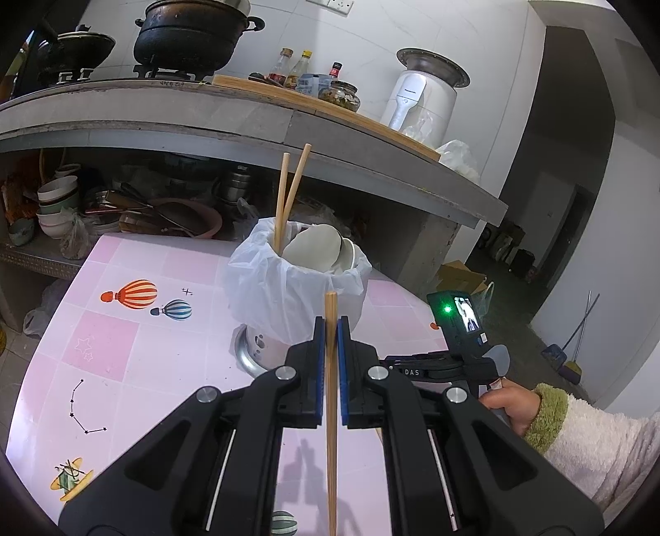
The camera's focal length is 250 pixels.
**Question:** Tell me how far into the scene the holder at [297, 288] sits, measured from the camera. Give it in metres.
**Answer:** 0.206 m

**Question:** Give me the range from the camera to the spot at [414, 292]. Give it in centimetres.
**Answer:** 69.8 cm

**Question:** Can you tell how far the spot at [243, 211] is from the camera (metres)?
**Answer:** 0.657 m

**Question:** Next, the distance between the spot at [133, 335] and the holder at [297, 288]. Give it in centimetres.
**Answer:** 23.7 cm

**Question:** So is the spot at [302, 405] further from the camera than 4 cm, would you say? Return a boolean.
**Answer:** true

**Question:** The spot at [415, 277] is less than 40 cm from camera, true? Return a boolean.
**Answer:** false

